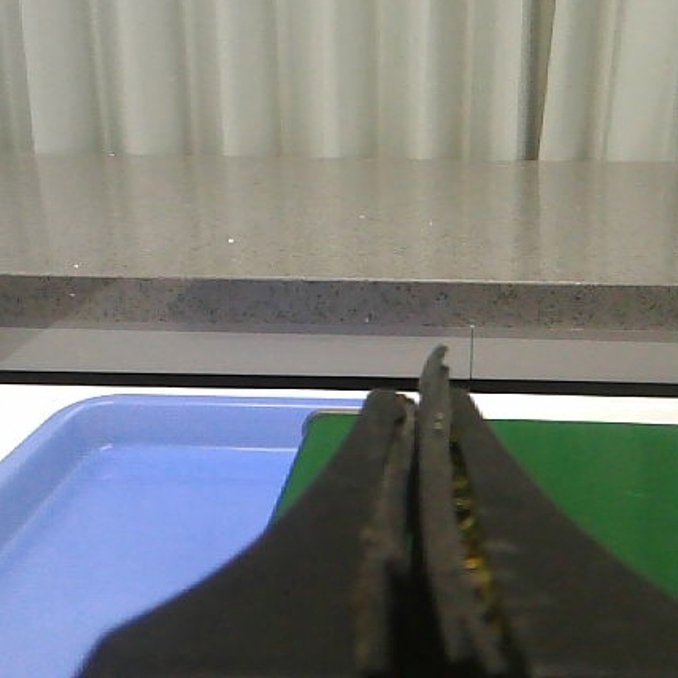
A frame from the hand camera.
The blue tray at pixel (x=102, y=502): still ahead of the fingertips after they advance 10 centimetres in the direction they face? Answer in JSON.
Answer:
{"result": true}
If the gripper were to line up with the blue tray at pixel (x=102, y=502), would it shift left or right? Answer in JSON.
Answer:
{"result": "left"}
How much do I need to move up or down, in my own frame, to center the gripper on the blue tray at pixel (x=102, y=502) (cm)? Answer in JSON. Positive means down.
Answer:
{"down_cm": 22}
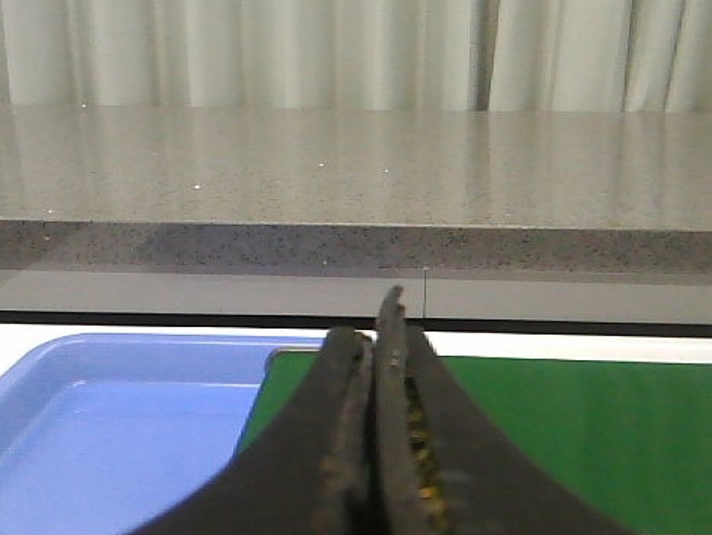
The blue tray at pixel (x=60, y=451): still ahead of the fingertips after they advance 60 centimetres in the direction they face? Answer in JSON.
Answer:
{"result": false}
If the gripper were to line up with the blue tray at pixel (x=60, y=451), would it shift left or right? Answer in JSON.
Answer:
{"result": "left"}
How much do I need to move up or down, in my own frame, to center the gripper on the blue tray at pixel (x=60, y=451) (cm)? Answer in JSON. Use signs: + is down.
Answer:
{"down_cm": 22}
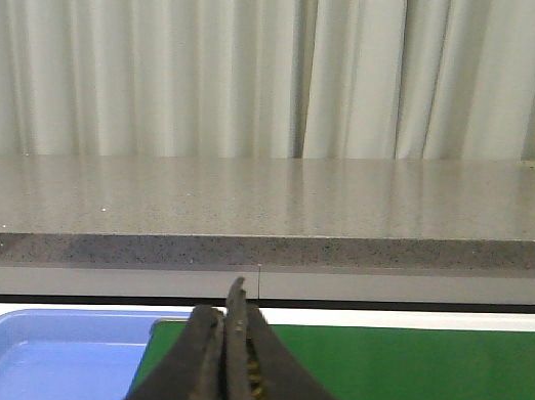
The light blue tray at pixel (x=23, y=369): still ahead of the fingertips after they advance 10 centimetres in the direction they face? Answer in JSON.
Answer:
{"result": true}
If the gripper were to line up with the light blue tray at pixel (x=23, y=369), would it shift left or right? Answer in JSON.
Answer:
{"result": "left"}
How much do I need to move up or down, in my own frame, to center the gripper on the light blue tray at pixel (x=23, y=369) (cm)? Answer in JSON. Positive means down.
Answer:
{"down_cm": 22}
